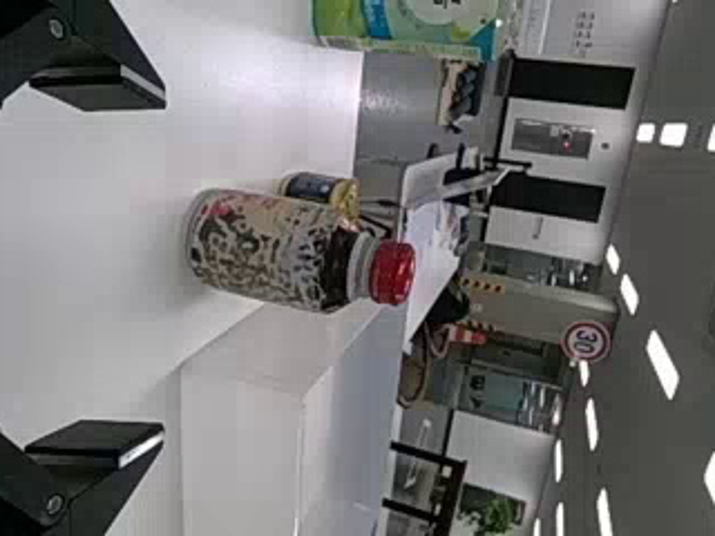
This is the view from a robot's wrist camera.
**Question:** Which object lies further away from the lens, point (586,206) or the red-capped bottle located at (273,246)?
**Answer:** point (586,206)

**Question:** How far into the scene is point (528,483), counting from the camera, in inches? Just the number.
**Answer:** 375.2

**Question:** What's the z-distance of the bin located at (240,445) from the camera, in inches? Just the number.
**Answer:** 12.3

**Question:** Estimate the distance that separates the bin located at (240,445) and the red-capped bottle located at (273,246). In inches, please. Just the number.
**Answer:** 5.3

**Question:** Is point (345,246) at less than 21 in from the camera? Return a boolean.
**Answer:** true

